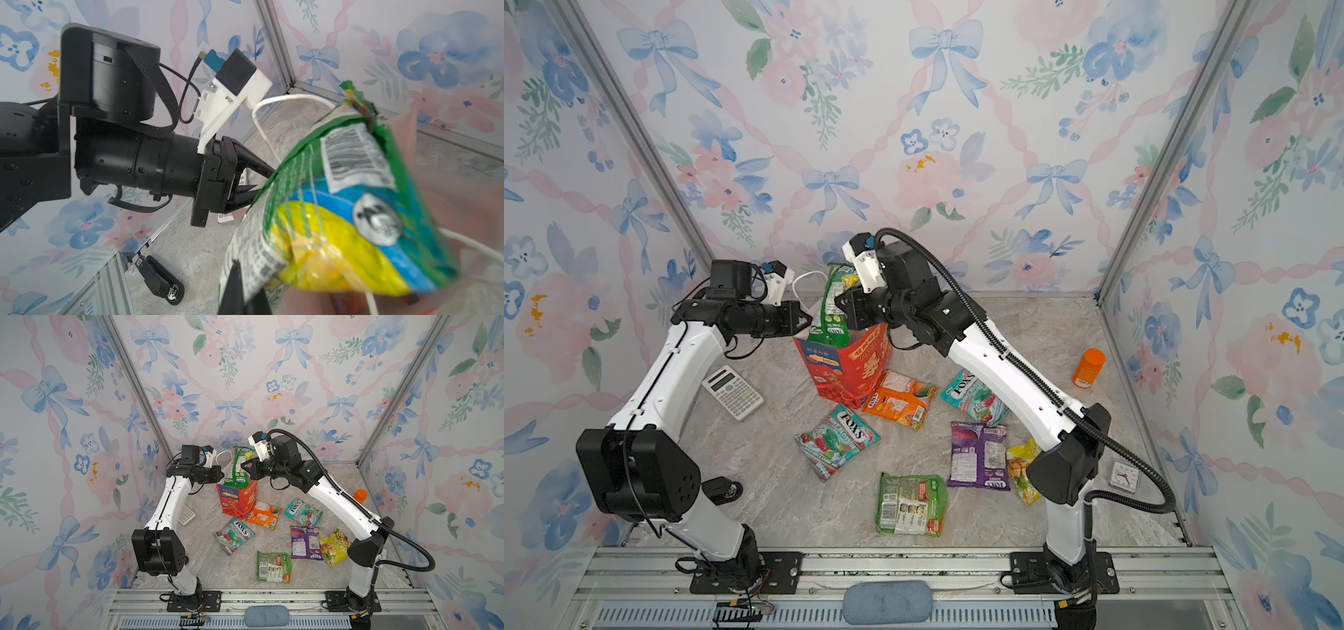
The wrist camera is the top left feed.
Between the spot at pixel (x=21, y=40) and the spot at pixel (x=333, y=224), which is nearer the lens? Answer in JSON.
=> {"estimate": "spot at pixel (x=333, y=224)"}
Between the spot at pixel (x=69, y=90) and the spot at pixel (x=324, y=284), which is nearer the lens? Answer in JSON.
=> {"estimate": "spot at pixel (x=324, y=284)"}
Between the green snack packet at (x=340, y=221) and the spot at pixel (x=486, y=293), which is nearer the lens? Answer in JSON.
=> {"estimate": "green snack packet at (x=340, y=221)"}
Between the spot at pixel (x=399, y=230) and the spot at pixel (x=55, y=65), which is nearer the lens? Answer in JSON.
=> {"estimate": "spot at pixel (x=399, y=230)"}
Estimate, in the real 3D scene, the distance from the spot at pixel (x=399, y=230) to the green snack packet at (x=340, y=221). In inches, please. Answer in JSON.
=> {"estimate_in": 0.5}
